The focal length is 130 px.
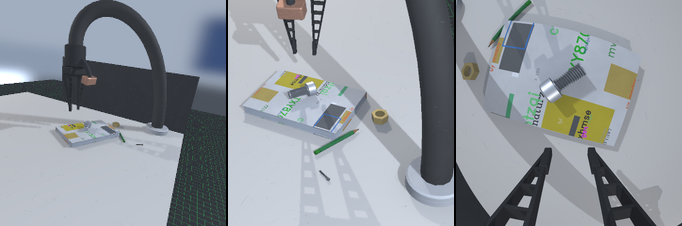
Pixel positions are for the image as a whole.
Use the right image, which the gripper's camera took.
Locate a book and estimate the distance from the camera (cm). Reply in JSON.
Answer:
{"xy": [550, 57], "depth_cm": 14.6}

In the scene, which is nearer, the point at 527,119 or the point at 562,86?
the point at 562,86

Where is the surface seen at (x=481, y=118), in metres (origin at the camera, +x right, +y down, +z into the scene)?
(-0.136, 0.009, 0.177)

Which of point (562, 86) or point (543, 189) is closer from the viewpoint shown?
point (562, 86)

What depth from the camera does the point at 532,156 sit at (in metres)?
0.19

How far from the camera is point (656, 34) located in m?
0.15

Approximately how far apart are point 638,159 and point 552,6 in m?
0.27

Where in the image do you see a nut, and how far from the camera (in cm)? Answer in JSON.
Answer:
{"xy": [467, 70], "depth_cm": 15.6}

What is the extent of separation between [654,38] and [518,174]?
1.019 feet

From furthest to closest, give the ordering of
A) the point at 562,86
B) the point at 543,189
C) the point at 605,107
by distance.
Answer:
1. the point at 543,189
2. the point at 605,107
3. the point at 562,86

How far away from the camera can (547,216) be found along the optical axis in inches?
8.62

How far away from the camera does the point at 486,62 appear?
0.16m

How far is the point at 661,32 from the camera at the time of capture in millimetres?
152

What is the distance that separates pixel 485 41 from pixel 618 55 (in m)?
0.19

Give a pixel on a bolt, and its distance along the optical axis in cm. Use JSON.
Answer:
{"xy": [556, 87], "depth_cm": 13.4}

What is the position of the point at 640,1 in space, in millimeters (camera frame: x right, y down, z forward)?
(119, -183, 142)

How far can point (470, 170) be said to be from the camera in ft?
0.65

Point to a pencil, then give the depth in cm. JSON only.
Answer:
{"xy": [511, 18], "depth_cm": 14.3}

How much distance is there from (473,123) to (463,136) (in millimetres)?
42

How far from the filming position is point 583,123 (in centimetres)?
16.2

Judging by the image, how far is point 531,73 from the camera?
150 millimetres
